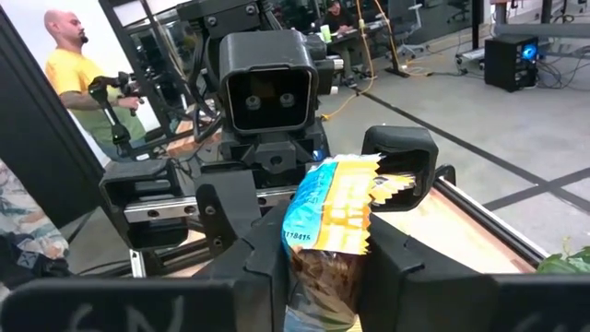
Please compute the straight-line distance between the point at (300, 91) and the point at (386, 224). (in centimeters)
9.7
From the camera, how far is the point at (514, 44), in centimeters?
281.7
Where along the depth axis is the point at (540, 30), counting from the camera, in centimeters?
287.6
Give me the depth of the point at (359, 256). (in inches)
2.8
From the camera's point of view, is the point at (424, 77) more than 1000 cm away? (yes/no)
No.
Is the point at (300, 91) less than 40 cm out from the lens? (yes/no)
Yes.
